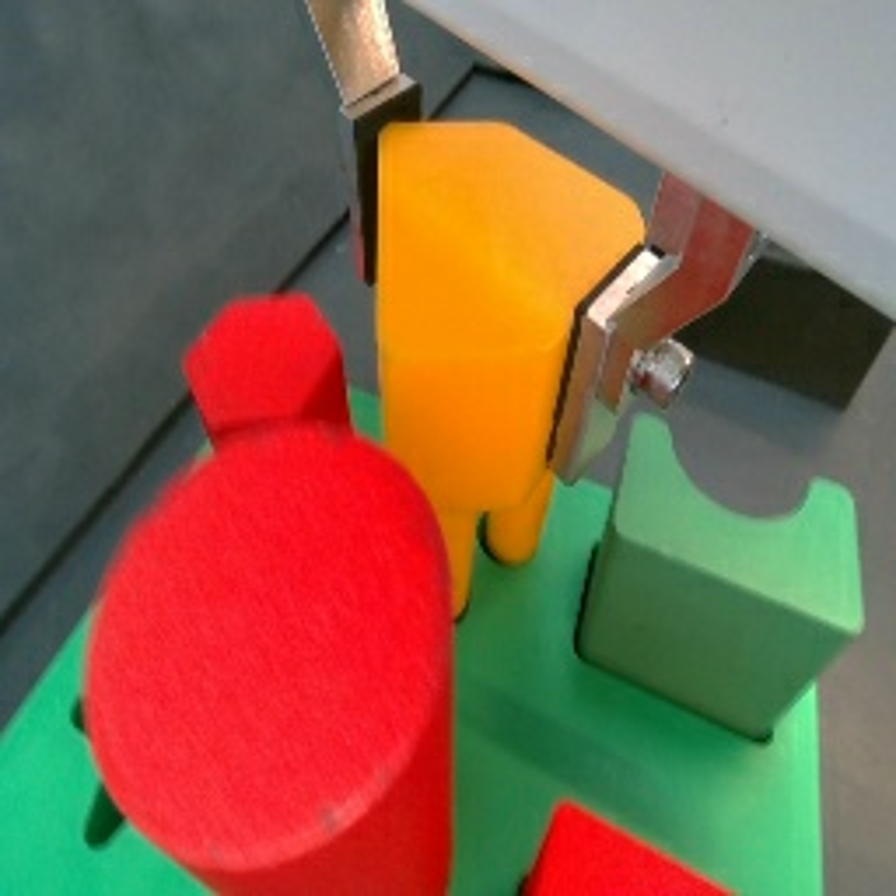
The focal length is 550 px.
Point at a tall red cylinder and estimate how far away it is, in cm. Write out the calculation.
Position in the image: (267, 659)
Edges: (89, 661), (449, 661)
Span in the image = 449 - 89 = 360 px
True span ≈ 4.6 cm
Distance = focal length * true span / span in the image = 550 * 4.6 / 360 = 7.0 cm
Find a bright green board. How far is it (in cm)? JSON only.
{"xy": [540, 726], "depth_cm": 16.6}
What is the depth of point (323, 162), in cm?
38.5
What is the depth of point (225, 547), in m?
0.078
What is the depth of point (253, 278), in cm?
33.9
